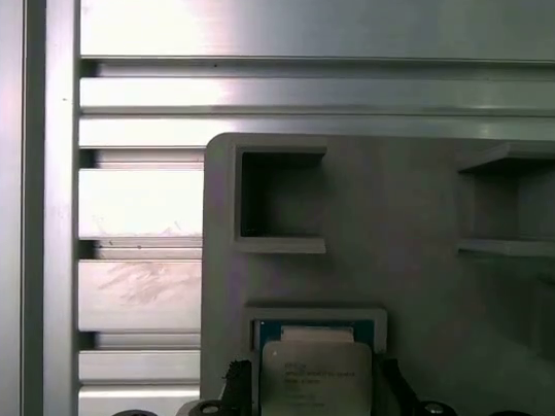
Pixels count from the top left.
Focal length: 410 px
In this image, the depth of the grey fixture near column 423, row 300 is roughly 0.171 m.
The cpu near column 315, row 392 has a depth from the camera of 0.153 m.
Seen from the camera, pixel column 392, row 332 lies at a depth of 0.171 m.
